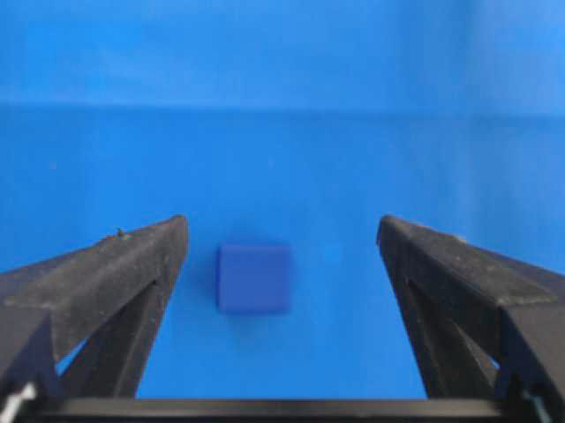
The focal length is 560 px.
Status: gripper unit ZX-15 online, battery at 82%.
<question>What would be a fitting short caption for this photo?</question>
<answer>Blue block between gripper fingers</answer>
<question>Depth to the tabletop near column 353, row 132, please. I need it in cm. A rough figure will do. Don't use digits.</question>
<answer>thirty-four centimetres</answer>
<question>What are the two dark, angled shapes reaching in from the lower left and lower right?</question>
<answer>They look like the two fingers of a gripper.</answer>
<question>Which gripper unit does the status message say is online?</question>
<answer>The gripper unit online is ZX-15.</answer>
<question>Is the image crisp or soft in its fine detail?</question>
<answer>It is rather soft and slightly blurry, with little fine detail.</answer>
